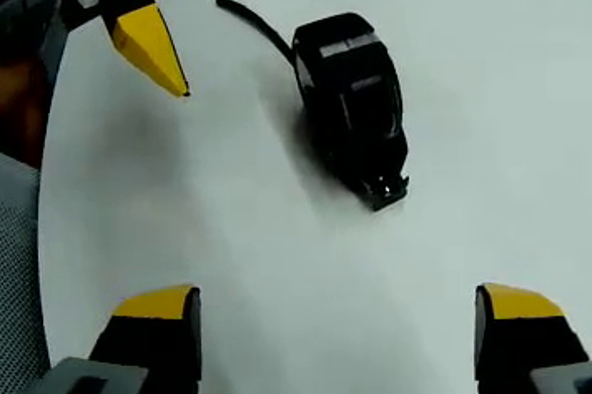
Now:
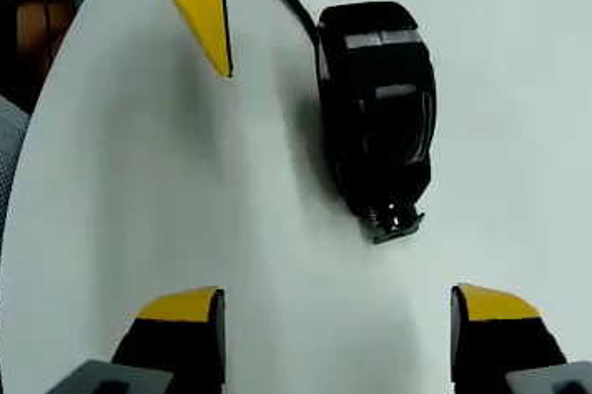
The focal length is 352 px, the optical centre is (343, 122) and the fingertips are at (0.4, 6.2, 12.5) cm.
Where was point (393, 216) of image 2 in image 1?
[384, 186]
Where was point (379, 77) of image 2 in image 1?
[352, 75]
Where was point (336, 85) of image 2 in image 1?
[318, 88]
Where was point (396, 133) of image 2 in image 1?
[373, 117]
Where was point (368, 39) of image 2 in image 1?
[337, 47]
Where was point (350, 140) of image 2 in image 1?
[335, 130]
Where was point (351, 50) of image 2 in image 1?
[326, 58]
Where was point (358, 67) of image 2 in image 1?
[334, 70]
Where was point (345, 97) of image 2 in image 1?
[327, 97]
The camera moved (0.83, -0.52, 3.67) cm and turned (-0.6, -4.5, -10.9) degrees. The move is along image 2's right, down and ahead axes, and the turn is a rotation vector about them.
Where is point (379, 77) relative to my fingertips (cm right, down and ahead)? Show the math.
In image 1: (352, 75)
Lens distortion: too large to triangulate
Depth ~ 13.8 cm
Right of the camera = (x - centre x) * depth / focal length = (379 - 343) * 13.8 / 352 = 1.4 cm
Down from the camera = (y - centre y) * depth / focal length = (77 - 122) * 13.8 / 352 = -1.8 cm
From the fingertips = (right, down, depth) - fingertips = (1.4, -1.8, 13.8) - (0.4, 6.2, 12.5) = (1.0, -8.0, 1.3) cm
Is that point where the fingertips would close? no
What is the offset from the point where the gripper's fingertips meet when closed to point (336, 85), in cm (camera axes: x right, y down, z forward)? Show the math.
In image 1: (318, 88)
Lens distortion: small
With the camera's turn undone = (318, 88) rotated by (0.6, 4.5, 10.9) degrees = (353, 83)
Parallax in x = 353 - 336 = 17 px
Pixels from centre = 353 - 343 = 10 px
Depth = (focal length * move right - pixels from centre * move ahead) / parallax = (352 * 0.83 - 10 * 3.67) / 17 = (292.16 - 36.7) / 17 = 255.46 / 17 = 15.0 cm
Right of the camera = (x - centre x) * depth / focal length = (336 - 343) * 15.0 / 352 = -0.3 cm
Down from the camera = (y - centre y) * depth / focal length = (85 - 122) * 15.0 / 352 = -1.6 cm
From the fingertips = (right, down, depth) - fingertips = (-0.3, -1.6, 15.0) - (0.4, 6.2, 12.5) = (-0.7, -7.8, 2.5) cm
Is that point where the fingertips would close? no
